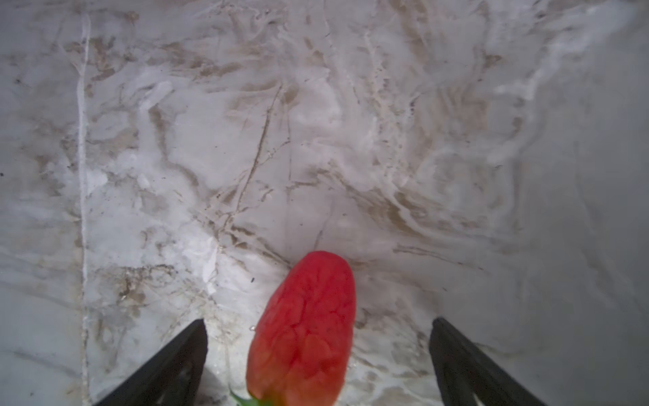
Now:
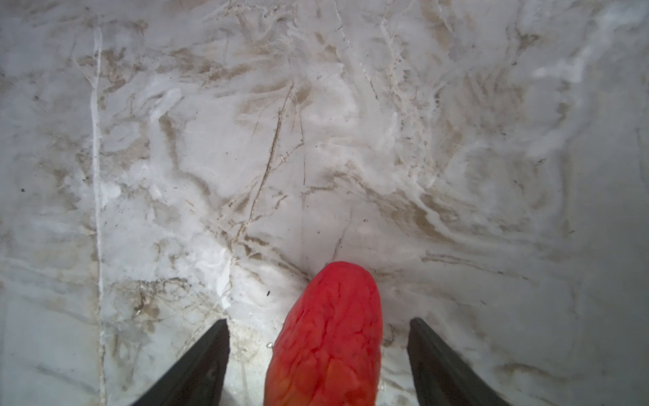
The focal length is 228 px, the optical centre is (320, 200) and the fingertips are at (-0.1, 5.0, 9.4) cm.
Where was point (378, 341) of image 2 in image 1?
[351, 320]
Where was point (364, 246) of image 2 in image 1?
[343, 237]
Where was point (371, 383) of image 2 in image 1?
[343, 353]
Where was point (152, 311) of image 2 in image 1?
[137, 296]
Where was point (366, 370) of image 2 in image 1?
[339, 343]
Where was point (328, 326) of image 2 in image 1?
[307, 305]
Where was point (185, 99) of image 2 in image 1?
[176, 92]
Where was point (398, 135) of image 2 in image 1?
[376, 138]
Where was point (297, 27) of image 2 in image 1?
[287, 31]
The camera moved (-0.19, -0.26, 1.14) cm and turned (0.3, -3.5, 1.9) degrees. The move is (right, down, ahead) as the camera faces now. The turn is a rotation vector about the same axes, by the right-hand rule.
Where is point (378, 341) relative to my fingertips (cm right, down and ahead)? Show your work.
Same point in image 1: (351, 320)
Lens distortion: small
Without the rotation = (351, 320) rotated by (-0.3, 3.5, -1.9) degrees = (369, 321)
Shift in y = 321 - 341 = -20 px
Pixels from centre = 321 - 200 = 121 px
Depth = (focal length · move down - pixels from centre · move ahead) / shift = (228 · (-0.26) - 121 · 1.14) / (-20) = (-59.28 - 137.94) / (-20) = -197.22 / (-20) = 9.9 cm
Right of the camera ≈ 2.5 cm
Down from the camera ≈ 5.7 cm
From the fingertips = (right, down, depth) - fingertips = (2.5, 5.7, 9.9) - (-0.1, 5.0, 9.4) = (2.6, 0.7, 0.5) cm
Between the fingers? maybe
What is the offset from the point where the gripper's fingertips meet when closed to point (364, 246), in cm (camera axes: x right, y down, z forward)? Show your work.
Same point in image 1: (343, 237)
Lens distortion: small
Without the rotation = (343, 237) rotated by (-0.3, 3.5, -1.9) degrees = (358, 238)
Shift in y = 238 - 246 = -8 px, too small to triangulate
Estimated depth ≈ 13.4 cm
Right of the camera ≈ 2.6 cm
Down from the camera ≈ 2.5 cm
From the fingertips = (right, down, depth) - fingertips = (2.6, 2.5, 13.4) - (-0.1, 5.0, 9.4) = (2.7, -2.5, 4.0) cm
Between the fingers? no
